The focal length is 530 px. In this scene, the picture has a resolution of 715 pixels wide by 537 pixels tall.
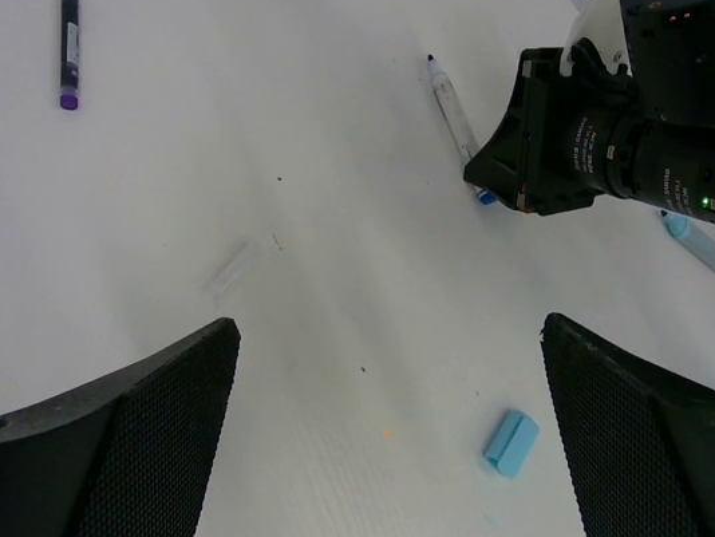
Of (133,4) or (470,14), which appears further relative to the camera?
(470,14)

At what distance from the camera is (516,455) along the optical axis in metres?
0.329

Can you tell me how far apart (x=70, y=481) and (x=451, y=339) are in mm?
301

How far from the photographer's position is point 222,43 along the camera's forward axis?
1.241 ft

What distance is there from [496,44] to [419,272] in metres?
0.256

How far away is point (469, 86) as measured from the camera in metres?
0.449

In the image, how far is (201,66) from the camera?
36.6 cm

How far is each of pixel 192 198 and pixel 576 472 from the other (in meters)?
0.277

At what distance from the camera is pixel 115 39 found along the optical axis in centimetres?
35.1

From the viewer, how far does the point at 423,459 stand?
323mm

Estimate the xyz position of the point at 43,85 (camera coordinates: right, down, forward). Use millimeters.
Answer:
(-189, -111, 324)

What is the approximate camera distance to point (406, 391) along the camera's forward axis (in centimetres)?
33.4

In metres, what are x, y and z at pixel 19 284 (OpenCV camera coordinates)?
(-0.176, 0.008, 0.284)

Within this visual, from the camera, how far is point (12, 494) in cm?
6.6

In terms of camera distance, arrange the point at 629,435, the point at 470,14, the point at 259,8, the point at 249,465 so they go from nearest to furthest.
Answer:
the point at 629,435, the point at 249,465, the point at 259,8, the point at 470,14

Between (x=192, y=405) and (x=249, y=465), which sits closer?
(x=192, y=405)

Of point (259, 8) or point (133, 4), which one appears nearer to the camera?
point (133, 4)

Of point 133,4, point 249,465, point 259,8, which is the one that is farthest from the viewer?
point 259,8

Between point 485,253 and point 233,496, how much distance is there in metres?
0.236

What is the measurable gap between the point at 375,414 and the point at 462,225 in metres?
0.157

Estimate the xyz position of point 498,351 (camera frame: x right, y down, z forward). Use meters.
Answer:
(0.100, 0.059, 0.368)

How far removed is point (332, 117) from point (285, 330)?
165 mm

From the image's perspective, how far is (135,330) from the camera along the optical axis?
0.295m
